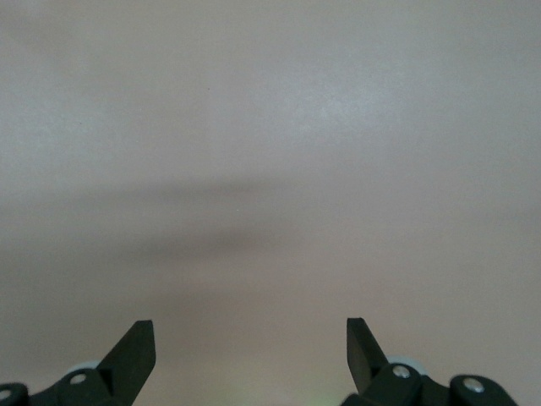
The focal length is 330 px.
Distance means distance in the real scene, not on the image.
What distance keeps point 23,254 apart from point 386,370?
733mm

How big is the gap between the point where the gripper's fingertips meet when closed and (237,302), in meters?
0.495

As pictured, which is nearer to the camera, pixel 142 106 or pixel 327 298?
pixel 142 106

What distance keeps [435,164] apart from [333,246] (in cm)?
23.3

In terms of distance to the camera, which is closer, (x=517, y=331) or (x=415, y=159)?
(x=415, y=159)

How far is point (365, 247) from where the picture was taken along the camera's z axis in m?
0.611

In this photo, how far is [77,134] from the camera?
0.582 meters

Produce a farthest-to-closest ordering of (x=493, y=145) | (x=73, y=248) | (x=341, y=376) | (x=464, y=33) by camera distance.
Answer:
(x=341, y=376) → (x=73, y=248) → (x=493, y=145) → (x=464, y=33)

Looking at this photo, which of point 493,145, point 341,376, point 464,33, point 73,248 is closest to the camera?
point 464,33

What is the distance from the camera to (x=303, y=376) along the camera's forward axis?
2.188ft

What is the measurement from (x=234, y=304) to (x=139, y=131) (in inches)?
14.54

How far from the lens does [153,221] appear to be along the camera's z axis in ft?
2.004

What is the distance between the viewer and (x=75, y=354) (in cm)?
66.4

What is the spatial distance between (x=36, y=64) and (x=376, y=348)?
27.19 inches

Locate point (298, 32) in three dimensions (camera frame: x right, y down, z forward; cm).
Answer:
(4.4, -28.6, 54.2)

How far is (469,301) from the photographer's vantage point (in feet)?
2.055

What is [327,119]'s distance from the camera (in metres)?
0.568

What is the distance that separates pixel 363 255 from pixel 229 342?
1.045 ft

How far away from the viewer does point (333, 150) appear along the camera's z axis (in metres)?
0.578

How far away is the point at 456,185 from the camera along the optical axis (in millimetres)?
583

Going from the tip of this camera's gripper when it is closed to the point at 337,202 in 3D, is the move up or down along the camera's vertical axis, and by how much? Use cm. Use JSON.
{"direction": "up", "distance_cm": 6.3}

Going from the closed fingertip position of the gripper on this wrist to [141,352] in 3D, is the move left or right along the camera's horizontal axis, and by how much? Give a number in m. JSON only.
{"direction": "left", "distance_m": 0.044}

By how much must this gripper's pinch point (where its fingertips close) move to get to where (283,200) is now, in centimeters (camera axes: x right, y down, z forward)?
(3.1, -6.8, 43.5)

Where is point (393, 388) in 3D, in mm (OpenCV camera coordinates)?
(36, 55, 97)

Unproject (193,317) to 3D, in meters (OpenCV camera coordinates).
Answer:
(-0.157, 0.224, 0.644)

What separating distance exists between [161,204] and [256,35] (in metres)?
0.341

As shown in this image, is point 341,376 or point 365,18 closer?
point 365,18
